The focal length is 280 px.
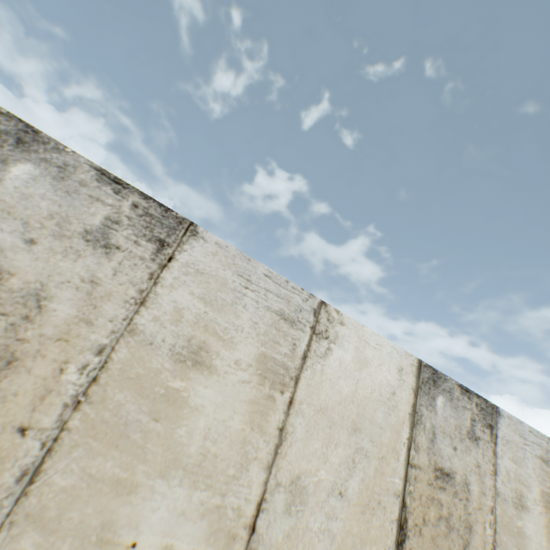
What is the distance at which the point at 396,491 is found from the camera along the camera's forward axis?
218 cm

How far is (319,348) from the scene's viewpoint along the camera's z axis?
2.18m

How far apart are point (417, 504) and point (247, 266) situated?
2.37 m

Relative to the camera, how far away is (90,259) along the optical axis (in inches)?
63.4

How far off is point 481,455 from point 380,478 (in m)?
1.39

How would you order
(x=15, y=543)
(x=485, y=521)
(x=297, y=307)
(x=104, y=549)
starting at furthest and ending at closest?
(x=485, y=521), (x=297, y=307), (x=104, y=549), (x=15, y=543)

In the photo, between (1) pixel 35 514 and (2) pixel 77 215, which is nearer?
(1) pixel 35 514

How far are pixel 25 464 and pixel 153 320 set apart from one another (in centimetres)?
84

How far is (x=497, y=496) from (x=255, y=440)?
2.71 metres

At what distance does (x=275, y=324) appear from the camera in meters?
2.05

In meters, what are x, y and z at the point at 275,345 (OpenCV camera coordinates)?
(0.00, 0.52, 2.01)

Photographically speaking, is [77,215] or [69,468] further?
[77,215]

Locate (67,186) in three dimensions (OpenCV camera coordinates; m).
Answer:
(-1.24, -0.53, 1.65)

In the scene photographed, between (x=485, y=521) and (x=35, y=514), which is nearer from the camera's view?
(x=35, y=514)

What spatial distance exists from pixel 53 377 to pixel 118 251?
2.45ft

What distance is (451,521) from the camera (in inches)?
93.0

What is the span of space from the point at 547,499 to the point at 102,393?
4.65m

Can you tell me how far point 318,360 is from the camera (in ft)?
7.04

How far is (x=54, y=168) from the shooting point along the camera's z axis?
64.5 inches

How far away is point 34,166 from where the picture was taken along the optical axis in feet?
5.24

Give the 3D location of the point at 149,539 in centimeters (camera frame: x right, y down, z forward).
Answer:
(-65, 137, 143)

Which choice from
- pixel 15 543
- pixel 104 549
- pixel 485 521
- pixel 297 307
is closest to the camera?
pixel 15 543

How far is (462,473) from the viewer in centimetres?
256
